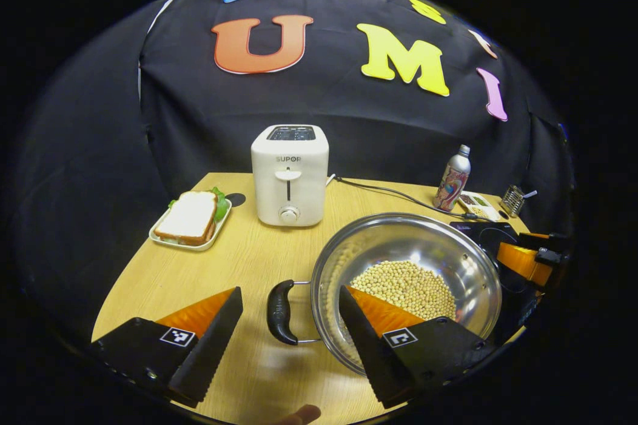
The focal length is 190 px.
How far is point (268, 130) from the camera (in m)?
0.363
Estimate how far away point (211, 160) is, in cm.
55.2
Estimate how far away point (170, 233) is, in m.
0.258
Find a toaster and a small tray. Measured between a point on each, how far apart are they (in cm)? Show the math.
Toaster: pixel (290, 150), depth ~ 25.4 cm
Small tray: pixel (159, 240), depth ~ 26.2 cm
Offset across the image ~ 26.9 cm
Depth offset = 26.2 - 25.4 = 0.8 cm
Total distance = sqrt(offset across the image**2 + depth offset**2) = sqrt(26.9**2 + 0.8**2) = 26.9 cm
